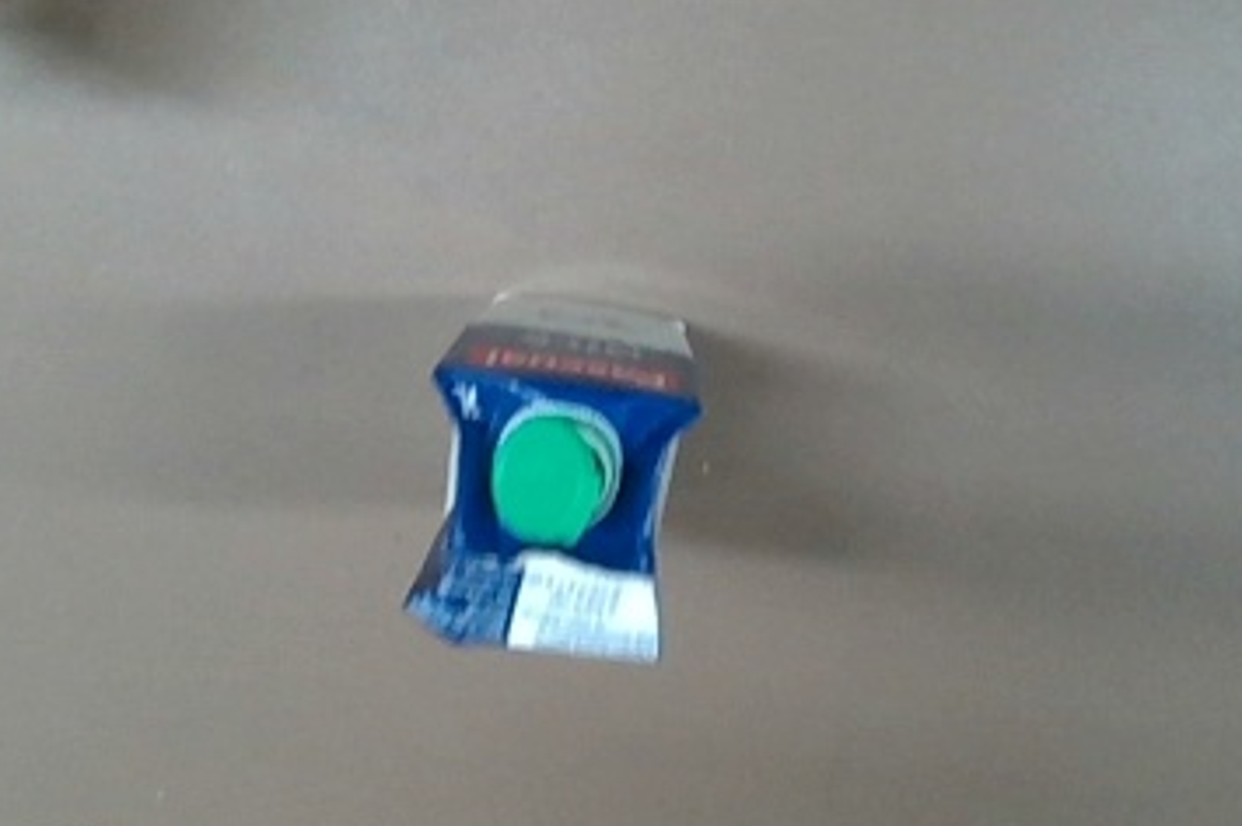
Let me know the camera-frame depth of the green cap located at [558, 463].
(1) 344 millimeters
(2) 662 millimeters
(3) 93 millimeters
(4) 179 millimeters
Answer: (1)
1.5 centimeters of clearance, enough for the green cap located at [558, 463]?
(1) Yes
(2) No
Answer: (2)
